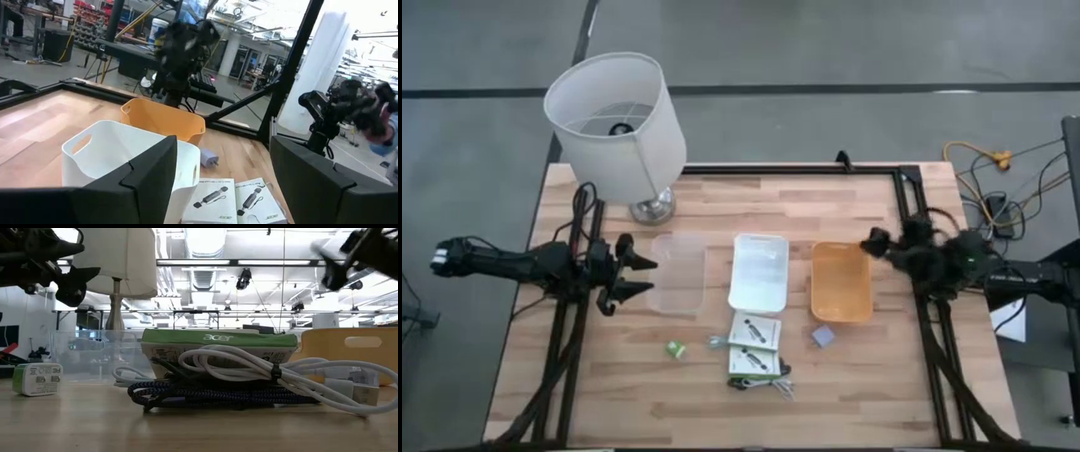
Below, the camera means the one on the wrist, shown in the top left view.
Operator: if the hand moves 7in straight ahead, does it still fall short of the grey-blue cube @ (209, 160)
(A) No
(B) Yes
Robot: B
